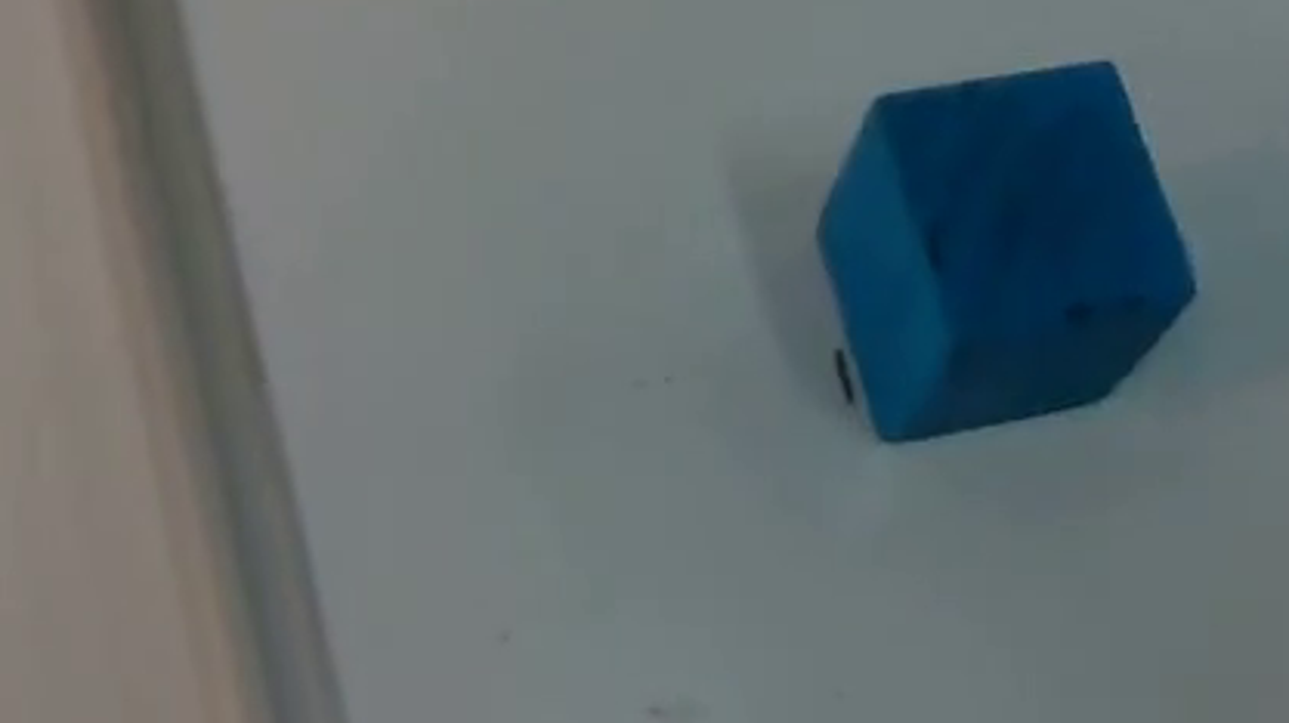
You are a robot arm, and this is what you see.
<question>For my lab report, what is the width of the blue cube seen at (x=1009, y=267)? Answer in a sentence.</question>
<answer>A gripper closing on the blue cube seen at (x=1009, y=267) needs an opening of about 6.7 cm.</answer>
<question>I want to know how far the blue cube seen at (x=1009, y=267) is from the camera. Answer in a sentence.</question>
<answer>The blue cube seen at (x=1009, y=267) appears at a camera distance of 33.3 cm.</answer>
